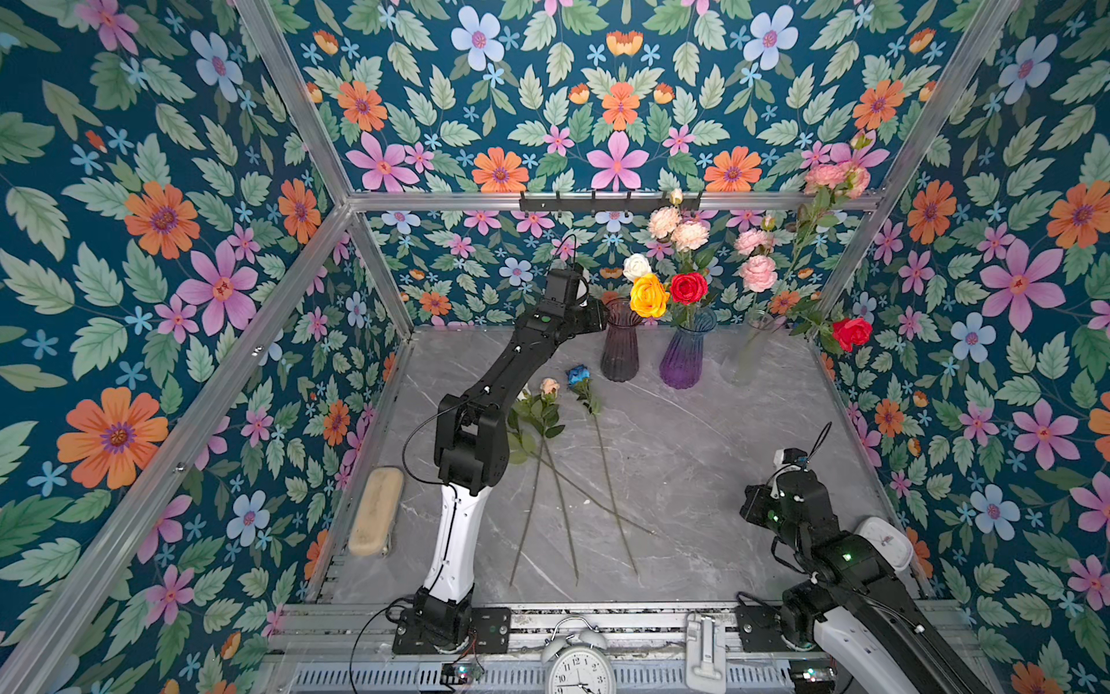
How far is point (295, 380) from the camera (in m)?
0.817
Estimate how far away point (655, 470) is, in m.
0.949
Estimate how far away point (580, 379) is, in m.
1.054
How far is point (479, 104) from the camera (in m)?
0.799
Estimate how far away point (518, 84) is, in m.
0.774
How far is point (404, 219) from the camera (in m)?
0.993
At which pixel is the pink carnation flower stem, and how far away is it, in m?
(758, 268), 0.874 m
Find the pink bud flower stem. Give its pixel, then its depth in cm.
(850, 175), 85.8 cm
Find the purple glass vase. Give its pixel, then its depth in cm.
(682, 362), 102.0 cm
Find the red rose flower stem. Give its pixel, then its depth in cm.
(840, 336), 71.4 cm
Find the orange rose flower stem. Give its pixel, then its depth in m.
(649, 297), 0.700 m
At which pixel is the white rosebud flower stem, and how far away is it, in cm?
(635, 265), 74.4 cm
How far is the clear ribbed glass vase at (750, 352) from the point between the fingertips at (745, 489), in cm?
35.1
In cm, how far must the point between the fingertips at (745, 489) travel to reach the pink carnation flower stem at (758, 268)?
44.7
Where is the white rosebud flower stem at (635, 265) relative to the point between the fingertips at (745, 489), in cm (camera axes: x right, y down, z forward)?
-22.4, -41.8, -8.3
